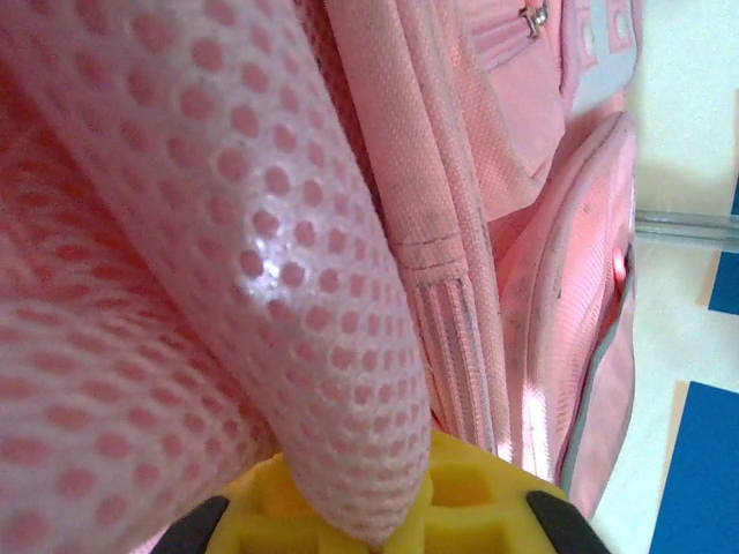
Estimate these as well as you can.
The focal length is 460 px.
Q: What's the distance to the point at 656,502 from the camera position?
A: Roughly 59cm from the viewpoint.
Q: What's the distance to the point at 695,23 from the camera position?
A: Roughly 44cm from the viewpoint.
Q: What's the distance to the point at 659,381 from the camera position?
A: Roughly 65cm from the viewpoint.
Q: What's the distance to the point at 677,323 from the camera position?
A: Roughly 67cm from the viewpoint.
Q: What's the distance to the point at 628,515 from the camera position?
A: Roughly 60cm from the viewpoint.
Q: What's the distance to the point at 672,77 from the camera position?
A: Roughly 50cm from the viewpoint.
